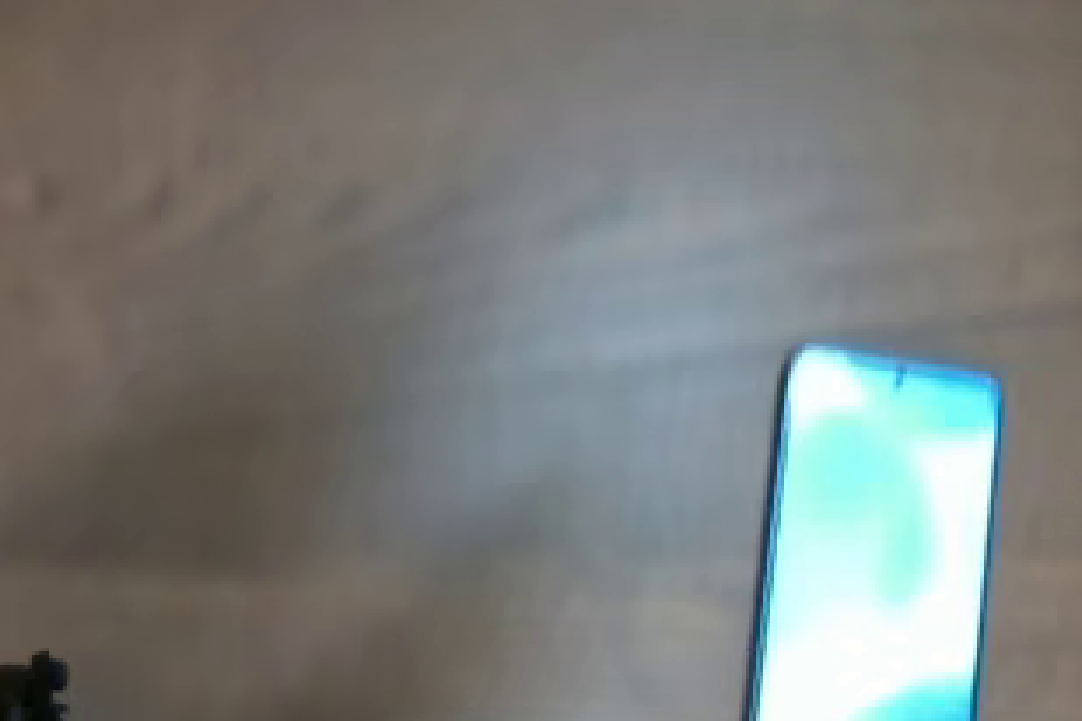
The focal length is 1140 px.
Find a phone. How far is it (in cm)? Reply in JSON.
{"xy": [884, 470], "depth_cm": 37.7}
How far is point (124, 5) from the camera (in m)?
0.36
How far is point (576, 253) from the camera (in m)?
0.38
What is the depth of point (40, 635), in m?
0.34
